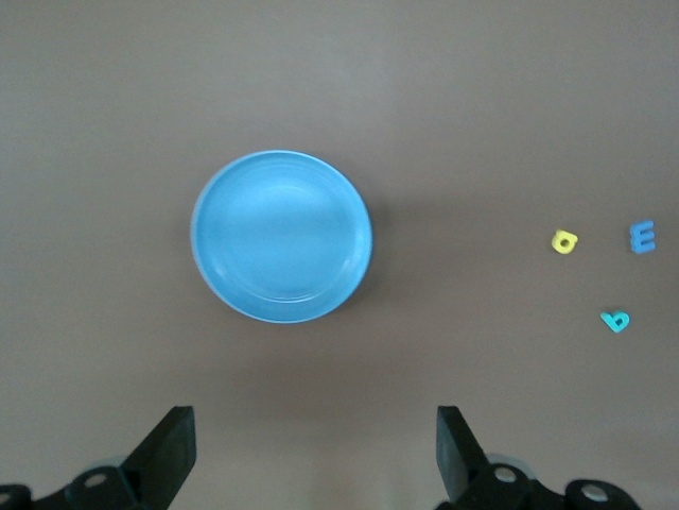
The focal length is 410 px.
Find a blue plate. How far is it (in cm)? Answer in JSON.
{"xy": [281, 234], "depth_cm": 47.5}
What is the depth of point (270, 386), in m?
0.536
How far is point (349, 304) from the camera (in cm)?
50.8
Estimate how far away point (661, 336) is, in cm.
53.6
